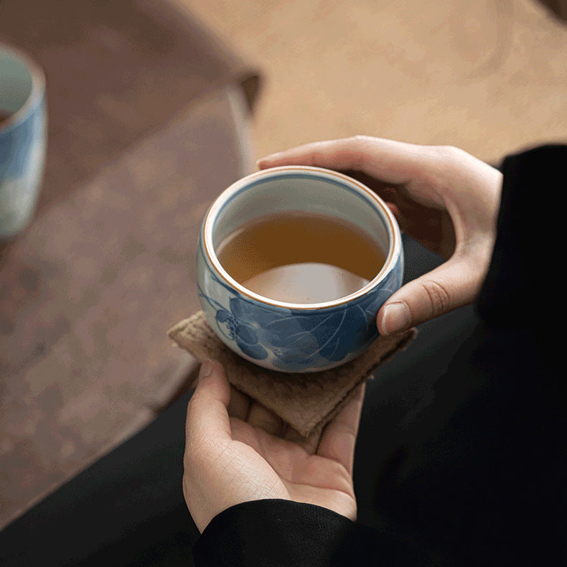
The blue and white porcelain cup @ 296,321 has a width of 82 mm.
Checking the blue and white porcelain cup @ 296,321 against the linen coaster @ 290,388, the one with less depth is the blue and white porcelain cup.
